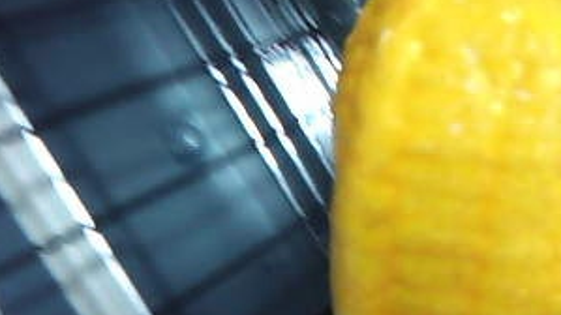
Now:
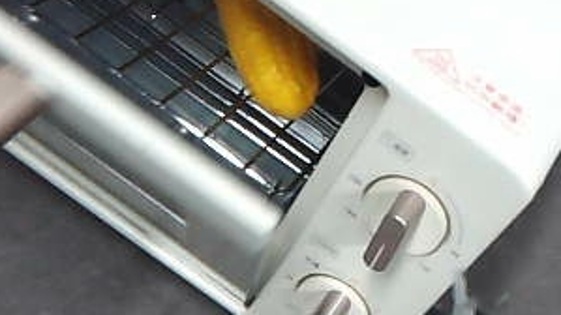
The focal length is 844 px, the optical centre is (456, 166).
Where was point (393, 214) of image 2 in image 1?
out of view
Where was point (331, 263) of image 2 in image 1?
out of view
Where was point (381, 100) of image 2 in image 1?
out of view
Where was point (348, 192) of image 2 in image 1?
out of view
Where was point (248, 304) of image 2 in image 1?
out of view
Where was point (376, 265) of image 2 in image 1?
out of view
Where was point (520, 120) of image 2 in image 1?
out of view
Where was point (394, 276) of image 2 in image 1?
out of view
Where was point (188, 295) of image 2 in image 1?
out of view
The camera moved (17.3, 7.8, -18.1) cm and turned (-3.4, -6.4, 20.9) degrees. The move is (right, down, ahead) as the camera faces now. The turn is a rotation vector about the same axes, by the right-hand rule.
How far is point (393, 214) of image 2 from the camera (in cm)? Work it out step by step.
Match in image 1: out of view, so can't triangulate
Estimated depth ≈ 30.7 cm
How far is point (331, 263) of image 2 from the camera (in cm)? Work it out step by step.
Match in image 1: out of view, so can't triangulate
Estimated depth ≈ 35.9 cm
